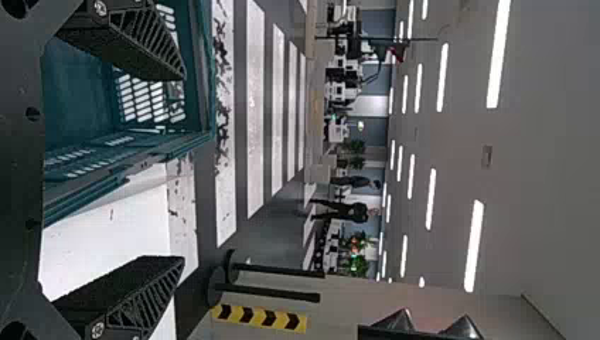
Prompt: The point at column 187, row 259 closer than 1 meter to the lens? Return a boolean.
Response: false

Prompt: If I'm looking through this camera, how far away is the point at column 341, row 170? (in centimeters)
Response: Maybe 1440.3 centimeters.

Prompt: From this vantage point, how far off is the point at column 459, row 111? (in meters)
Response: About 4.904 meters.

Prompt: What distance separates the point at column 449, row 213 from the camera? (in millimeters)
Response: Depth: 5126 millimeters.

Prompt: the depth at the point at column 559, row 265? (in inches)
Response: About 92.5 inches from the camera.

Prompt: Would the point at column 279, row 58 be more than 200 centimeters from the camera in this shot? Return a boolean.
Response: true

